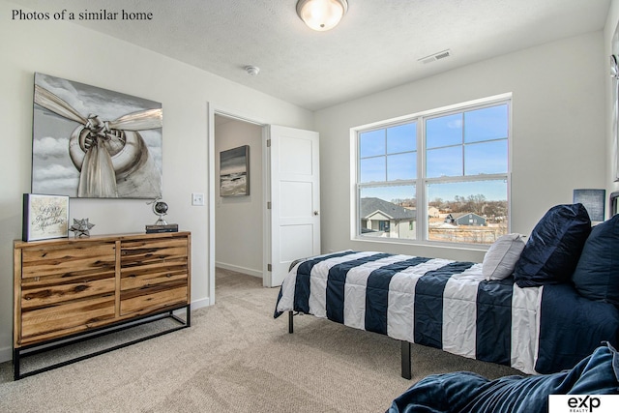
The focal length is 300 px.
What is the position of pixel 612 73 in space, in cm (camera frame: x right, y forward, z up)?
(204, 200, 90)

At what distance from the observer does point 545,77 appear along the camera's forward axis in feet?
9.31

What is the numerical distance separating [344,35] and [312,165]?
6.85 ft

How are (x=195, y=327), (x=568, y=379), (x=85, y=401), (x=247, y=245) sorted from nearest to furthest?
(x=568, y=379), (x=85, y=401), (x=195, y=327), (x=247, y=245)

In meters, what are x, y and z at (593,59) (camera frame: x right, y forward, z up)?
(2.50, 2.62, 1.29)

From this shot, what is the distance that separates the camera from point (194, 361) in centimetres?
208

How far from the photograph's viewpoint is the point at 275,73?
3.46 metres

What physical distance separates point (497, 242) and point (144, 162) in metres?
2.99

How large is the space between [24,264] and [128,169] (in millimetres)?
1113

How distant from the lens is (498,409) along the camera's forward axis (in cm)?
72

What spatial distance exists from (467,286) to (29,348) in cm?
291

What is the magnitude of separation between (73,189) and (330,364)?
2407mm

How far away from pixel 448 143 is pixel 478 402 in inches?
131

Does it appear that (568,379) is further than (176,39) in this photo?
No

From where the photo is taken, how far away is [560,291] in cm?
147

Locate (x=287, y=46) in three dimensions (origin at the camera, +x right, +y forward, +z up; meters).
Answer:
(-0.21, 2.88, 1.55)

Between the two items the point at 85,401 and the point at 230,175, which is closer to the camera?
the point at 85,401

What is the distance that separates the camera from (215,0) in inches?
87.2

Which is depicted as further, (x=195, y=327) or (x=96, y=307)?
(x=195, y=327)

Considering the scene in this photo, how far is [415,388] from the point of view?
3.01 ft

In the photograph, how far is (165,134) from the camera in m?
3.04

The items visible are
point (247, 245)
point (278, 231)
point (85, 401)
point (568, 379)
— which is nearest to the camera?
point (568, 379)

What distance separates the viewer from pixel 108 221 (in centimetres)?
261
